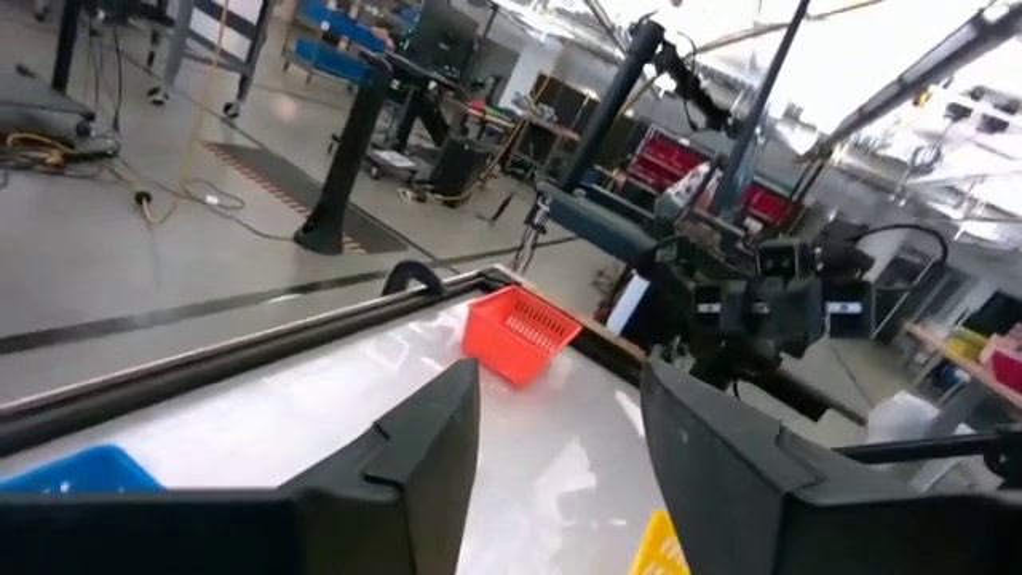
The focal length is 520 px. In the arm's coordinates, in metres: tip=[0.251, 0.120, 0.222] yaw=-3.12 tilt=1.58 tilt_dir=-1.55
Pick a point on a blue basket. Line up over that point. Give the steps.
Blue basket: at (101, 470)
Going straight down, the gripper lands: below the image
Offset right in the image: about -0.140 m
Offset up in the image: about 0.098 m
Image right, in the arm's axes = (cos(yaw), sin(yaw)) = (cos(-3.12), sin(-3.12)) = (-1.000, -0.022)
Image up, in the arm's axes = (-sin(yaw), cos(yaw)) = (0.022, -1.000)
Move = offset right * image right + offset up * image up = -0.140 * (-1.000, -0.022) + 0.098 * (0.022, -1.000) = (0.142, -0.095) m
New position = tip + move = (0.251, 0.120) + (0.142, -0.095) = (0.393, 0.025) m
Length of the move = sqrt(0.142^2 + (-0.095)^2) = 0.171 m
Already lined up (within 0.02 m)? 0.171 >= 0.02, so no
